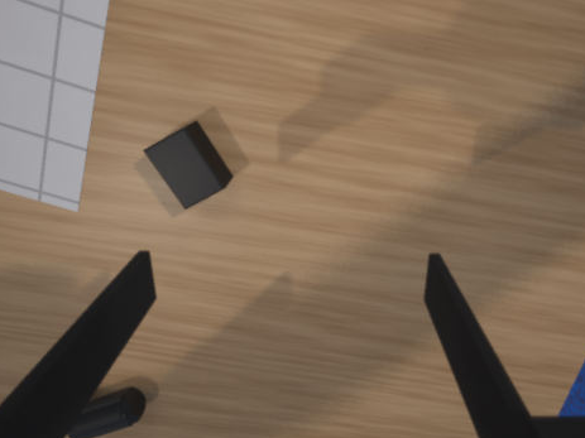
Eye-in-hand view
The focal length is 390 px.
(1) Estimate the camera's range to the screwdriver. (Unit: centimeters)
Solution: approximately 23.0 centimeters
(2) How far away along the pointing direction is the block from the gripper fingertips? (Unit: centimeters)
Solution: approximately 5.9 centimeters
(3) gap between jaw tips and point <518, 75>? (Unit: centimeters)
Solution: approximately 14.6 centimeters
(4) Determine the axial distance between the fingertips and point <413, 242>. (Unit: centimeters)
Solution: approximately 7.8 centimeters
